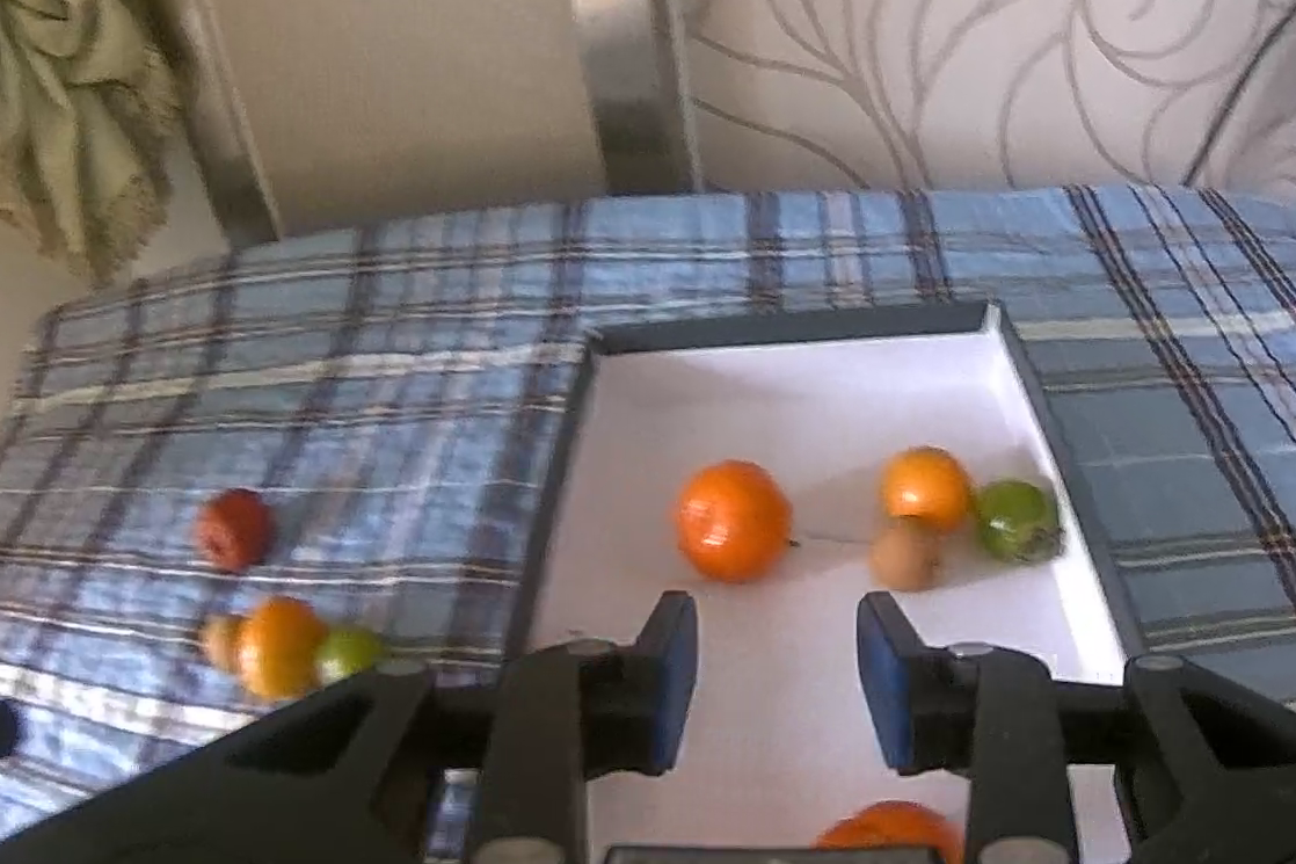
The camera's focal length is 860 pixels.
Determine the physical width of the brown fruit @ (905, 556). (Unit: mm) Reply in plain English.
Edge to edge, the brown fruit @ (905, 556) spans 22 mm.

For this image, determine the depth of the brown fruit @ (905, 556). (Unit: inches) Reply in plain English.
Looking through the camera, the brown fruit @ (905, 556) is about 10 in away.

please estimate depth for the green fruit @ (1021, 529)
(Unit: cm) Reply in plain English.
In this image, the depth of the green fruit @ (1021, 529) is roughly 27 cm.

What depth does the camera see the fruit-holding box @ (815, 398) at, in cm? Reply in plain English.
In camera coordinates, the fruit-holding box @ (815, 398) has a depth of 35 cm.

